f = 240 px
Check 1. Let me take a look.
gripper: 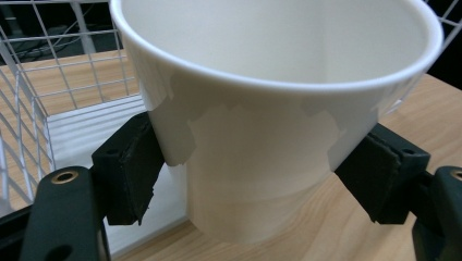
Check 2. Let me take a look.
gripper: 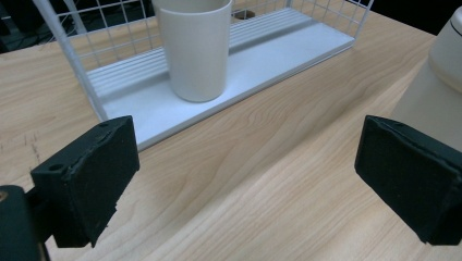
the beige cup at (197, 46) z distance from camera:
21.2 cm
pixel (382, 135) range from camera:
7.4 cm
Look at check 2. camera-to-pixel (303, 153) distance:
25.0 cm
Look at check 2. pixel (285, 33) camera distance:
39.0 cm
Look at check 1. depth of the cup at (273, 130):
4.7 cm
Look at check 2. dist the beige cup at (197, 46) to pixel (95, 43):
26.1 cm
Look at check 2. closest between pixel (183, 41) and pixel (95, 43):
pixel (183, 41)
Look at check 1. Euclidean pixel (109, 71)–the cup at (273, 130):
32.2 cm
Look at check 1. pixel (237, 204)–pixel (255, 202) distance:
0.6 cm
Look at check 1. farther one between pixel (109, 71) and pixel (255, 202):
pixel (109, 71)
